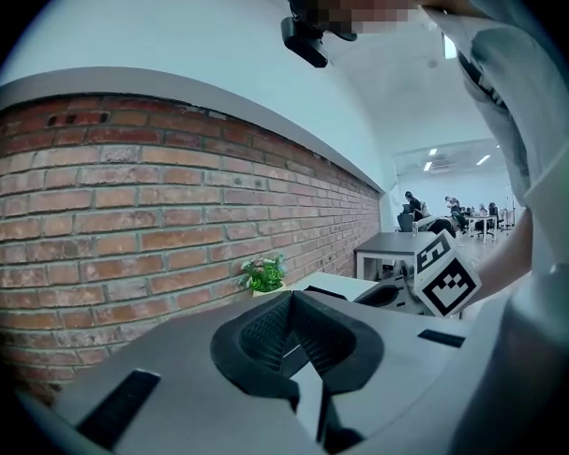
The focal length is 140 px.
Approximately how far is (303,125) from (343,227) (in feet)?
2.638

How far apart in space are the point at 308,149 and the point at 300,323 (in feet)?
2.920

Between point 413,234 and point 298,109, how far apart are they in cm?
193.9

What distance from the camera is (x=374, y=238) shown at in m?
1.596

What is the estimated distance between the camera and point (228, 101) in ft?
1.098

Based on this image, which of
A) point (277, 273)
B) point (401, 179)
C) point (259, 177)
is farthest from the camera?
point (401, 179)

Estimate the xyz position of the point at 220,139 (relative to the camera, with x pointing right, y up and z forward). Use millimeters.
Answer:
(-226, 306, 425)

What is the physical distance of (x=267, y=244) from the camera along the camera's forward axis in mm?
557

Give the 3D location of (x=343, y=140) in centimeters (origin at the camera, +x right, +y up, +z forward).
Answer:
(40.1, 59.6, 82.7)

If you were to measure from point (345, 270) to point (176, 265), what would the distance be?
111.6cm

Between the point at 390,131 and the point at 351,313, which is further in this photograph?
the point at 390,131

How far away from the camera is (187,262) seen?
1.179 ft

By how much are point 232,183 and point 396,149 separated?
293.9 cm

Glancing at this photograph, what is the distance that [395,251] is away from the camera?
935mm

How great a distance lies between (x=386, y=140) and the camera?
6.621ft

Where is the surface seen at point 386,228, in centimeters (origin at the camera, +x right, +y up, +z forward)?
(184.2, -3.4, 220.3)

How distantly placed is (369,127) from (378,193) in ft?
3.717

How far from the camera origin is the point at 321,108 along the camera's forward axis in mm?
650

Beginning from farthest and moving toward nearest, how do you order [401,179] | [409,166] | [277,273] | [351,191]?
[401,179] → [409,166] → [351,191] → [277,273]

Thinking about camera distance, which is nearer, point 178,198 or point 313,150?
point 178,198

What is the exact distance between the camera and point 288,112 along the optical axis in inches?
17.99

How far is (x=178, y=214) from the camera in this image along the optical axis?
347 millimetres
